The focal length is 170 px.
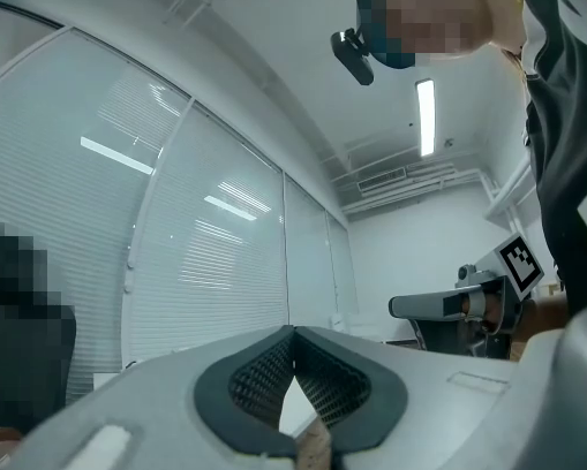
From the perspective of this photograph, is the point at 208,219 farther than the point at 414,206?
No

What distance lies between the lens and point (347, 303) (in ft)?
8.20

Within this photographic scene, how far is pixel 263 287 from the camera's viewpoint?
3.835 ft

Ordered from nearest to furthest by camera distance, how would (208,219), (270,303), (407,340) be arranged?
(208,219), (270,303), (407,340)

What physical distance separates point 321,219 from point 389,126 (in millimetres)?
1829

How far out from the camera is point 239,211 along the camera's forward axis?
1.17 m

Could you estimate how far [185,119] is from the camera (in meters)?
0.92

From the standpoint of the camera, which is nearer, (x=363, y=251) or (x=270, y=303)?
(x=270, y=303)

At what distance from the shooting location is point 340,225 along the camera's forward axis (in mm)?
3150

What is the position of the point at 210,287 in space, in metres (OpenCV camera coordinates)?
(-0.445, 0.278, 0.851)

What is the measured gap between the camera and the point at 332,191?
314.5 centimetres

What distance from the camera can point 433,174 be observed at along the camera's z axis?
251.6cm

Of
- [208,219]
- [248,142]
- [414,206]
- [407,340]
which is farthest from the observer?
[414,206]

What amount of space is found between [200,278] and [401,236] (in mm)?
3280

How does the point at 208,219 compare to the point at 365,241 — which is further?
the point at 365,241

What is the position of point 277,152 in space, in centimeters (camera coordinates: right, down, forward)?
(-16.9, -88.4, 177.2)

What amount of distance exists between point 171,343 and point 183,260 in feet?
1.30

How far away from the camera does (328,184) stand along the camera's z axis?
3021 millimetres

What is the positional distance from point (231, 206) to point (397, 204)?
322.8 cm

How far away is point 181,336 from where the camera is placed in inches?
25.18

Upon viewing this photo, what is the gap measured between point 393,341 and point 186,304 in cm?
317.4

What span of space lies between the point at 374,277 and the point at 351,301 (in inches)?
27.44

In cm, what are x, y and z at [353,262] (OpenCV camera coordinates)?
(117.0, 52.1, 326.7)
